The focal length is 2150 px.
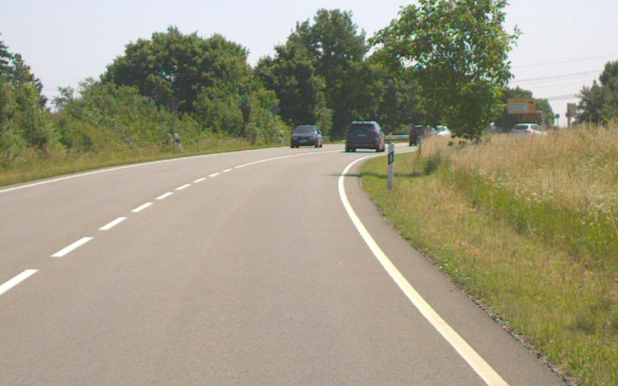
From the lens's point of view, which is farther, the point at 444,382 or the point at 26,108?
the point at 26,108

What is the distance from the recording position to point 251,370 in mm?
13132

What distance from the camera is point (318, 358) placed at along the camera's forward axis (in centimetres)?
1371

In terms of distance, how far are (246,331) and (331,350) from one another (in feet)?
4.31

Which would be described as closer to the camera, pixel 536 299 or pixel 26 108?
pixel 536 299

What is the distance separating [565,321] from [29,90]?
49169 mm

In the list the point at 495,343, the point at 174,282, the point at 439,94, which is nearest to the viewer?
the point at 495,343

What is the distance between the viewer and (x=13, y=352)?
45.0 ft

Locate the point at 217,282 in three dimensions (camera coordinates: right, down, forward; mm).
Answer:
(-831, 816, 19604)

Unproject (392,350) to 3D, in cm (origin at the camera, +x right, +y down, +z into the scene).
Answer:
(54, 103, 1413)

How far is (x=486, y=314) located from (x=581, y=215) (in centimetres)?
1080

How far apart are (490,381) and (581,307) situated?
222 inches

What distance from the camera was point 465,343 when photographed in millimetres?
14676

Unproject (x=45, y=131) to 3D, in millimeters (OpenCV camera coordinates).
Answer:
(-9677, -2218, 78610)

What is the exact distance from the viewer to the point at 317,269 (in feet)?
70.9

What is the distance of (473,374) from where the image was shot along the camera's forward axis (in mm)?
12893

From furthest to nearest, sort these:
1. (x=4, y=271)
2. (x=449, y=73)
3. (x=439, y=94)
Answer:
(x=439, y=94) → (x=449, y=73) → (x=4, y=271)

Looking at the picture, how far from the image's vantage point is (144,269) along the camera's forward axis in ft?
69.6

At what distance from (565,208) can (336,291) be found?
34.9ft

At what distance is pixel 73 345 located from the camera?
14.2m

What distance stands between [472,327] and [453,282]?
4130mm

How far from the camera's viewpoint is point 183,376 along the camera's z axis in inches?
496

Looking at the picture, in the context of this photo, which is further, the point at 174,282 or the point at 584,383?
the point at 174,282
